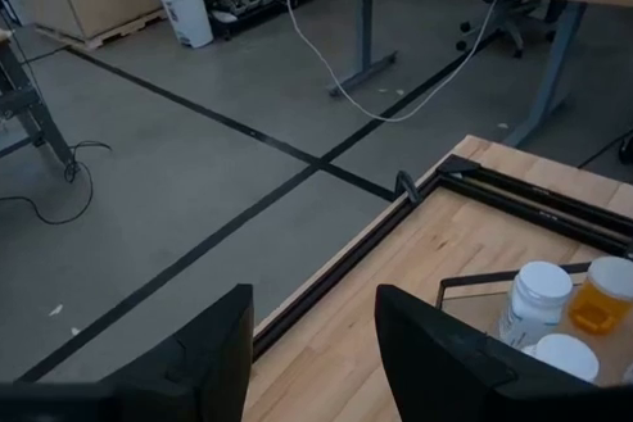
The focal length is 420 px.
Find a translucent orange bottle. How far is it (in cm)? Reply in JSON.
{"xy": [618, 286], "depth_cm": 35.0}
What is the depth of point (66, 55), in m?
4.196
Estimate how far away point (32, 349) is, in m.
1.663
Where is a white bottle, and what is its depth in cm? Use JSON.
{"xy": [541, 289], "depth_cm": 33.8}
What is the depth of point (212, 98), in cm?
311.0
